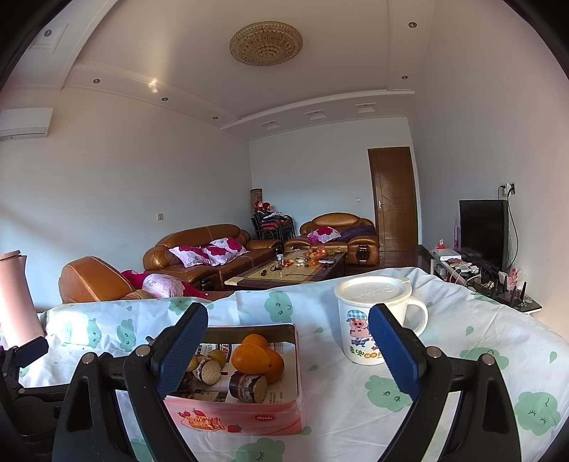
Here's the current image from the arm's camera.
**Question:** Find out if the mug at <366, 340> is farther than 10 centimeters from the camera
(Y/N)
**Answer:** Y

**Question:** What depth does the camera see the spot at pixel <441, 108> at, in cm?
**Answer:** 178.9 centimeters

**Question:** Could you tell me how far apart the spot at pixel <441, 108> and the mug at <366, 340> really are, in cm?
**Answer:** 300.7 centimeters

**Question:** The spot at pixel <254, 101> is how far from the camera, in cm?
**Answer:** 305.1 centimeters

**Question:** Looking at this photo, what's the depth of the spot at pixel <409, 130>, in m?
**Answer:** 3.517 meters

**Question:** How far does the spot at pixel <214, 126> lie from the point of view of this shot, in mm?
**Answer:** 3611 millimeters

